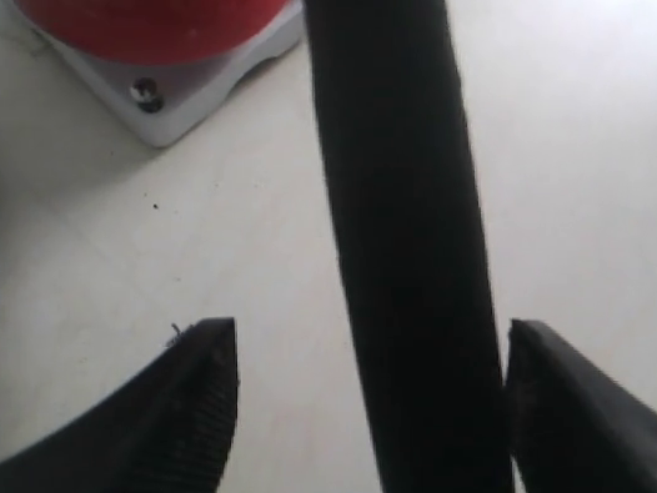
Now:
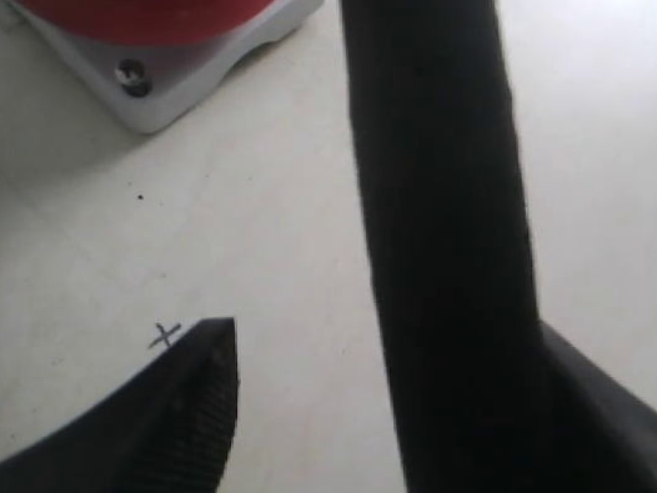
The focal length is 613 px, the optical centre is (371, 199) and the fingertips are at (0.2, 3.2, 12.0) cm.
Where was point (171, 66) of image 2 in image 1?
[181, 83]
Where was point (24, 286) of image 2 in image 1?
[52, 290]
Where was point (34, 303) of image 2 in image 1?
[61, 306]
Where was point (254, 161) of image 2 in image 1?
[259, 170]
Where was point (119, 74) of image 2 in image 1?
[134, 92]
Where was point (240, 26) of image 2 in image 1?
[243, 44]
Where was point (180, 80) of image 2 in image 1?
[189, 96]
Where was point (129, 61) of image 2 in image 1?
[143, 80]
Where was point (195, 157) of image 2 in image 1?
[205, 168]
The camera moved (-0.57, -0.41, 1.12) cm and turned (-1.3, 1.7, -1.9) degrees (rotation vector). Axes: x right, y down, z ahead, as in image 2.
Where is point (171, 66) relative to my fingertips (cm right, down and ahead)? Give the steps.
Match in image 1: (181, 83)
Lens distortion: small
With the camera's turn undone = (181, 83) rotated by (1.3, -1.7, 1.9) degrees = (164, 61)
Disparity in x = 164 - 171 = -7 px, too small to triangulate
Depth by eye ~ 17.5 cm
Right of the camera = (x - centre x) * depth / focal length = (171 - 371) * 17.5 / 613 = -5.7 cm
Down from the camera = (y - centre y) * depth / focal length = (66 - 199) * 17.5 / 613 = -3.8 cm
Offset = (right, down, depth) - fingertips = (-5.7, -3.8, 17.5) - (0.2, 3.2, 12.0) = (-5.9, -7.0, 5.5) cm
If I closed now, would that point be between the fingertips? no
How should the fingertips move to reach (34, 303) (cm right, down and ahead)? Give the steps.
Match in image 1: (61, 306)
Lens distortion: small
With the camera's turn undone = (61, 306) rotated by (1.3, -1.7, 1.9) degrees = (36, 283)
Disparity in y = 283 - 303 = -20 px
Pixels from centre = 283 - 199 = 84 px
Depth = (focal length * move down - pixels from centre * move ahead) / disparity = (613 * (-0.41) - 84 * 1.12) / (-20) = (-251.33 - 94.08) / (-20) = -345.41 / (-20) = 17.3 cm
Right of the camera ~ -9.4 cm
Down from the camera ~ 2.9 cm
Offset = (right, down, depth) - fingertips = (-9.4, 2.9, 17.3) - (0.2, 3.2, 12.0) = (-9.6, -0.3, 5.3) cm
If I closed now, would that point be between the fingertips? no
